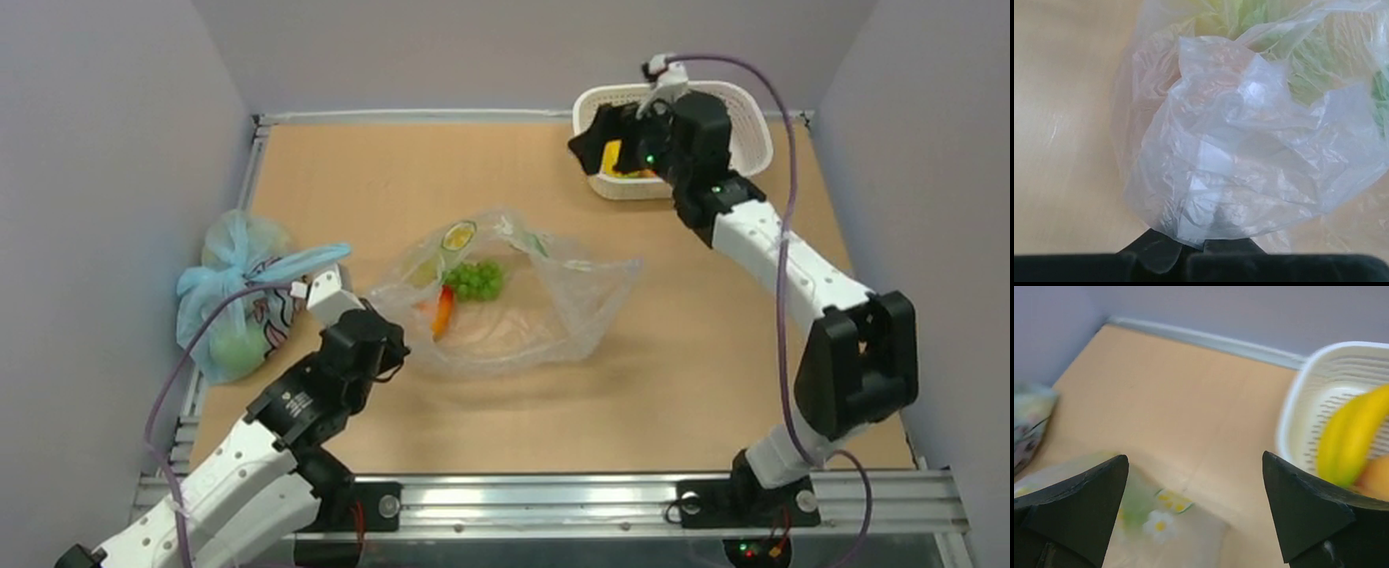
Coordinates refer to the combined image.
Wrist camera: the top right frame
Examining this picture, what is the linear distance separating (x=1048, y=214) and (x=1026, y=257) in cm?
21.7

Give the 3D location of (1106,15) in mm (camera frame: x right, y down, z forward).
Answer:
(-72, -95, 263)

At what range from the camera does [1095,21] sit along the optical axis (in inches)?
10.22

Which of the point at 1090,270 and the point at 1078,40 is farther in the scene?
the point at 1078,40

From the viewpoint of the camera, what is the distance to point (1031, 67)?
0.779 ft

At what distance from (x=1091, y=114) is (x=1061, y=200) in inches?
2.53

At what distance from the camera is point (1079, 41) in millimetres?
253

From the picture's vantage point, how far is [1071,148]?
243 millimetres

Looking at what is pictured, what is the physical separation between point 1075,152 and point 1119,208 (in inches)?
2.00

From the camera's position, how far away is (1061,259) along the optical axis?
3.4 cm

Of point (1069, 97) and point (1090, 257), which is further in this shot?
point (1069, 97)

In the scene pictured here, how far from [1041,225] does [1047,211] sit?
0.033ft

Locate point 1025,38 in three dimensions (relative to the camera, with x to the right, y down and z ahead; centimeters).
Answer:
(-12.0, -6.9, 23.8)

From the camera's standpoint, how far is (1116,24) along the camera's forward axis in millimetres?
266

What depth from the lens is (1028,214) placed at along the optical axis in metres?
0.226

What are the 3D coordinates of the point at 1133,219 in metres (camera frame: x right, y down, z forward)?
(-0.051, 0.059, 0.256)

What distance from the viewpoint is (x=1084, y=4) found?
0.257 meters

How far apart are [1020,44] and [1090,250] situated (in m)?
0.150

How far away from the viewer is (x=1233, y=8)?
211mm

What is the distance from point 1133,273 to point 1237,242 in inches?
2.00
